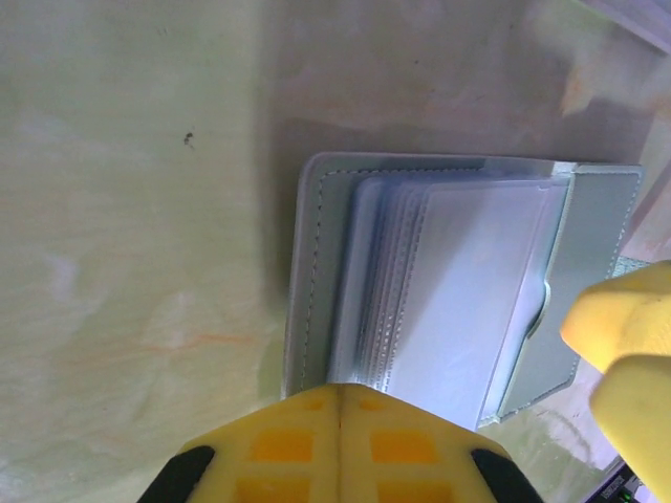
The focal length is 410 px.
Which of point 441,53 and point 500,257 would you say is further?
point 500,257

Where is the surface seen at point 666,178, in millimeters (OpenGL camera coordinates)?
(165, 36, -203)

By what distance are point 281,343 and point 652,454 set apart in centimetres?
7.2

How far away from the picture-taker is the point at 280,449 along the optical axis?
68 mm

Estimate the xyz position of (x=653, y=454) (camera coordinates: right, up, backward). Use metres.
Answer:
(0.055, -0.035, -0.071)

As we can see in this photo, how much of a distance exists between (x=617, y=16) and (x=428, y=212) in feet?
0.334

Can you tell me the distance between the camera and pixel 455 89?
3.84 inches

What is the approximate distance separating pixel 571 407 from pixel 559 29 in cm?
21.9

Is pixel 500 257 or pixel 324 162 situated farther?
pixel 500 257

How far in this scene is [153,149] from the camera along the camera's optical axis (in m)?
0.064

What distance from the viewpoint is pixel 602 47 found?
0.421 feet

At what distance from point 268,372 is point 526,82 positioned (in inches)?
4.02

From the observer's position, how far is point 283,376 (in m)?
0.092

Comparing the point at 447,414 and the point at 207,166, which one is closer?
the point at 207,166

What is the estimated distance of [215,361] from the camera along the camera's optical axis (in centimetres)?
8.5

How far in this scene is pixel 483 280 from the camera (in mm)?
111

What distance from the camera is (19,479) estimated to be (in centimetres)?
7.0

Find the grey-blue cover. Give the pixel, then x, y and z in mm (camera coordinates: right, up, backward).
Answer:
[316,272], at (-4, -4, -83)
